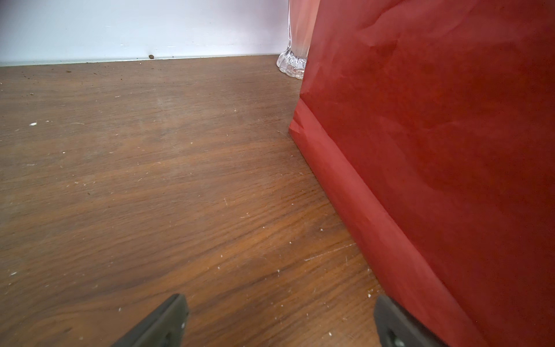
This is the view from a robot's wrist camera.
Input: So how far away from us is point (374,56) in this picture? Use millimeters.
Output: It's about 127 millimeters away.
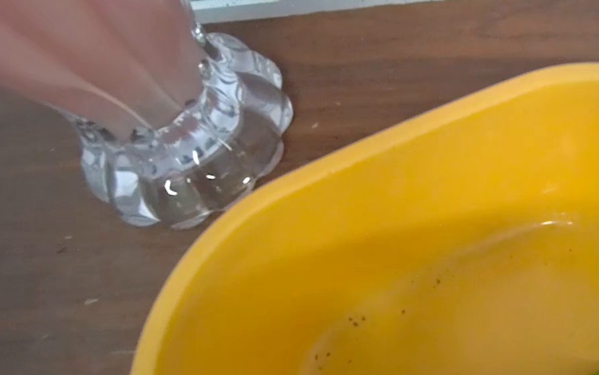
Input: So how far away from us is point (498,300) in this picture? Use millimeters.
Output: It's about 150 millimeters away.
